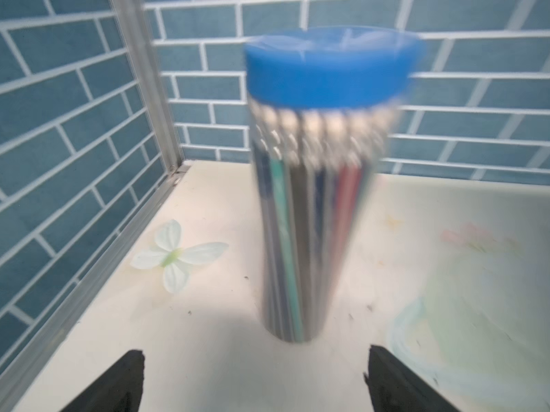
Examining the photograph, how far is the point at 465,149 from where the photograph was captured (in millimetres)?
393

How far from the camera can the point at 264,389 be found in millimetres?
177

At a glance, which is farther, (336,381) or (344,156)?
(336,381)

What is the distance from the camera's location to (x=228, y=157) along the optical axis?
1.539 ft

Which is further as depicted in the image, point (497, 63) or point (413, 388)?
point (497, 63)

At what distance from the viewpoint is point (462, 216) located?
1.095 feet

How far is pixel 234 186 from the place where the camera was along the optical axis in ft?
1.248

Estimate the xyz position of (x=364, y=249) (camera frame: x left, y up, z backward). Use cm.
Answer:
(-10.6, -5.0, -28.7)

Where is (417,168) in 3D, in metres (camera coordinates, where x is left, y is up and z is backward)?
(-0.240, 0.058, -0.422)

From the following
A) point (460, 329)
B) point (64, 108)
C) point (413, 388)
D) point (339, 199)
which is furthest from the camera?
point (64, 108)

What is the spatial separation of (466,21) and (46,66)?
485 millimetres

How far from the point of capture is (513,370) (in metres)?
0.199

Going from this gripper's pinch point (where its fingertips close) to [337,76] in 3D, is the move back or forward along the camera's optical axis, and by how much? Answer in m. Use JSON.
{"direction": "back", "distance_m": 0.017}

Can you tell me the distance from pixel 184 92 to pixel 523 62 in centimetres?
47.1

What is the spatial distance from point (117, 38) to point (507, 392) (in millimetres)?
562

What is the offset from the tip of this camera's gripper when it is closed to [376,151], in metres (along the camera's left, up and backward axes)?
(-0.047, 0.076, -0.004)

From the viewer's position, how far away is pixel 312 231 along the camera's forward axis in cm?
10.5

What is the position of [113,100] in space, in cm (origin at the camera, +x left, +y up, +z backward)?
(24.3, 14.8, -33.5)

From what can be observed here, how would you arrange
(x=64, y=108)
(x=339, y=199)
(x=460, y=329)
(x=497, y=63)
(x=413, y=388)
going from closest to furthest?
(x=413, y=388) → (x=339, y=199) → (x=460, y=329) → (x=64, y=108) → (x=497, y=63)

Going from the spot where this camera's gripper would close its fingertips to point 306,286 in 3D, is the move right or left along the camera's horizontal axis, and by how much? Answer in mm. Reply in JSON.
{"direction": "right", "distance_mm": 26}

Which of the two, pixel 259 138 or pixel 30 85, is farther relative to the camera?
pixel 30 85

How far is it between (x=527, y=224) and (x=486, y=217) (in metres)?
0.045

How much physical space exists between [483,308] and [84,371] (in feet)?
1.229

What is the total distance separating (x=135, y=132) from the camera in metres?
0.380

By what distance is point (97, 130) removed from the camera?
311mm

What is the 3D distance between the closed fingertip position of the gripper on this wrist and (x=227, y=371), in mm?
124

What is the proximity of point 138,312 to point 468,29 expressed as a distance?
1.588ft
